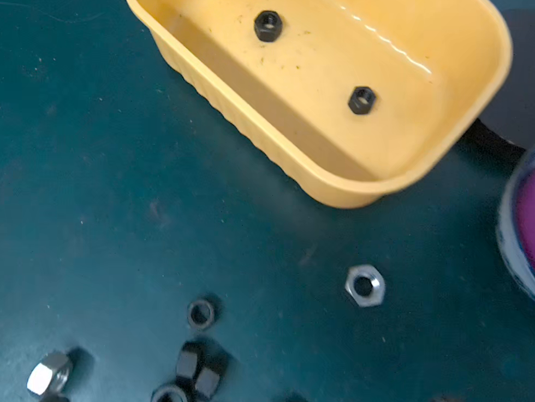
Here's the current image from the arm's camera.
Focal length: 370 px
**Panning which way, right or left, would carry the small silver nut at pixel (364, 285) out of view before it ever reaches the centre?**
left

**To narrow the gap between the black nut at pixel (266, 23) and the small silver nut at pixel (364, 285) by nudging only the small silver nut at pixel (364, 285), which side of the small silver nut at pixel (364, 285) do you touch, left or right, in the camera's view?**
right

